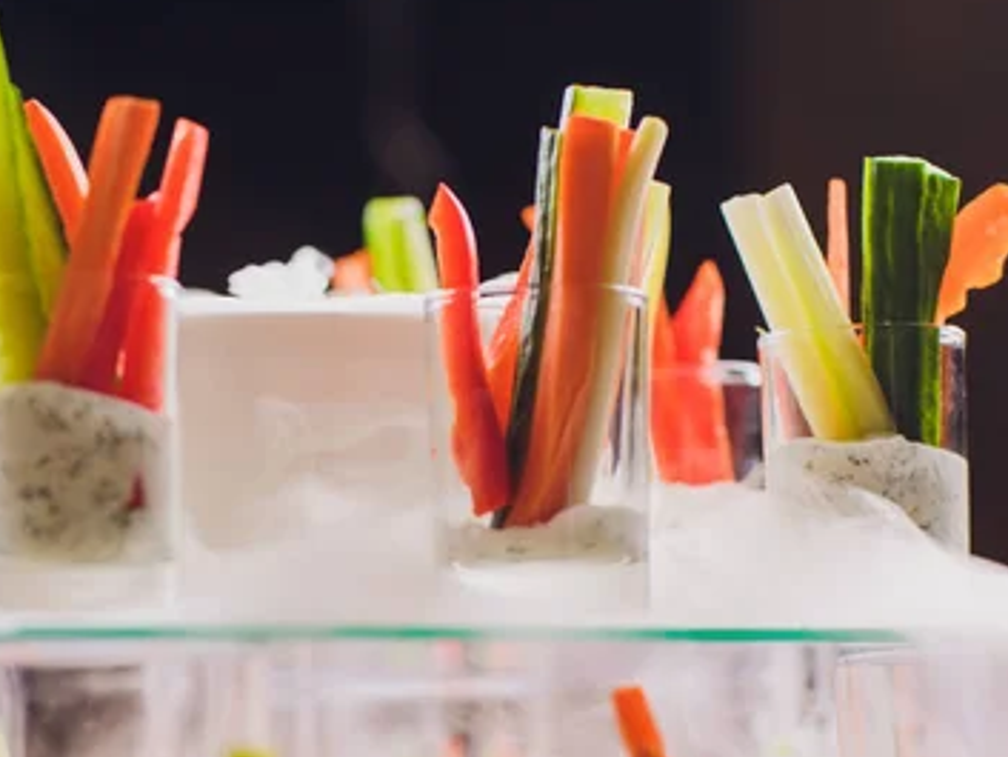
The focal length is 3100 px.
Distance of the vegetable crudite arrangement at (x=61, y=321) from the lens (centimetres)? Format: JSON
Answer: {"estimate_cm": 72}
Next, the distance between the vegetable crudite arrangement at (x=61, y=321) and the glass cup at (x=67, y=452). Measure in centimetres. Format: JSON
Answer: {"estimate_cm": 3}
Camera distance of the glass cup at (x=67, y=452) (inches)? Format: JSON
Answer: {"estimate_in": 28}
